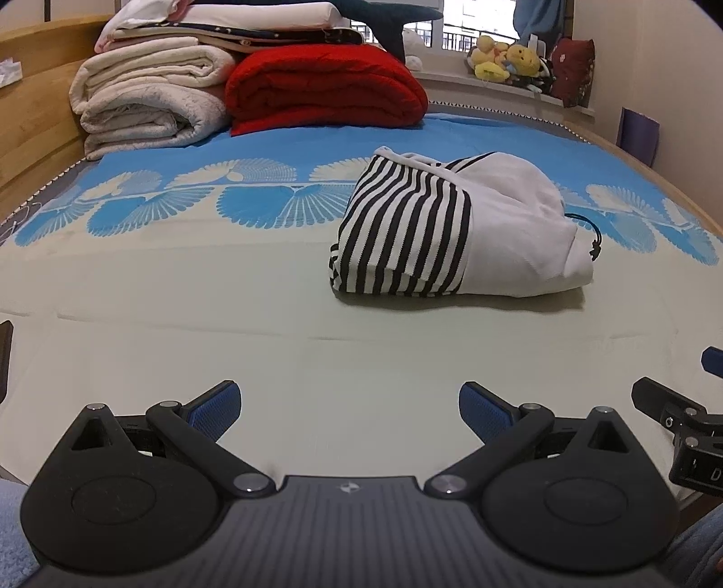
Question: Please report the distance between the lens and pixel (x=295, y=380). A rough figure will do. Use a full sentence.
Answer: From the viewpoint of this photo, pixel (x=295, y=380) is 27 cm away.

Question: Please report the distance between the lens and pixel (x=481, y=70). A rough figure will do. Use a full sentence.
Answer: From the viewpoint of this photo, pixel (x=481, y=70) is 115 cm away.

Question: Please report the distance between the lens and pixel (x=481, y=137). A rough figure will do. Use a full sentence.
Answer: From the viewpoint of this photo, pixel (x=481, y=137) is 87 cm away.

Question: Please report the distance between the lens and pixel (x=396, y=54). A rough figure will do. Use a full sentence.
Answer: From the viewpoint of this photo, pixel (x=396, y=54) is 91 cm away.

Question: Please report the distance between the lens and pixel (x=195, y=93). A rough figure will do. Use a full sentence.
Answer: From the viewpoint of this photo, pixel (x=195, y=93) is 78 cm away.

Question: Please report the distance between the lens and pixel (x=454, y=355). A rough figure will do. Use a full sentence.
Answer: From the viewpoint of this photo, pixel (x=454, y=355) is 29 cm away.

